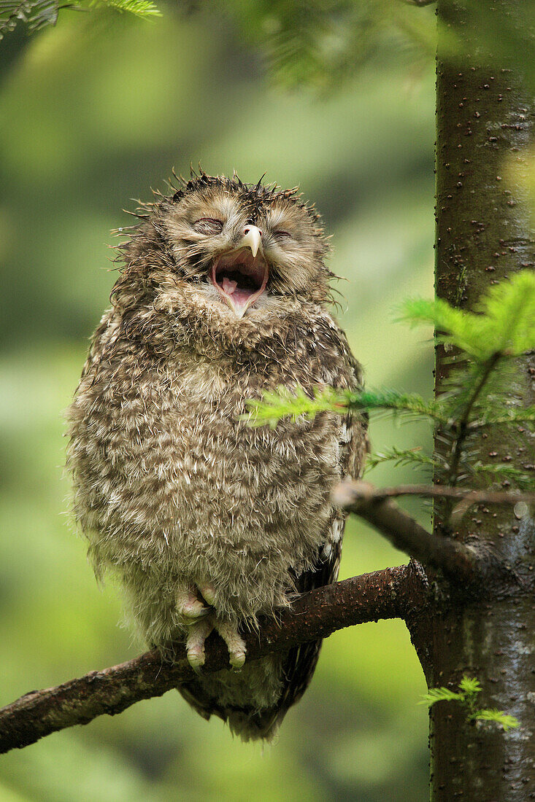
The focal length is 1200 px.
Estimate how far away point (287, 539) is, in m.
0.751
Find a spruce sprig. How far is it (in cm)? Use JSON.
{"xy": [470, 703], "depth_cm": 57.3}
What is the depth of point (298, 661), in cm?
82.9
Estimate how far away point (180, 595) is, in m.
0.756
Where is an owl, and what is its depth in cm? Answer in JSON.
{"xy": [196, 440], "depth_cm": 73.6}
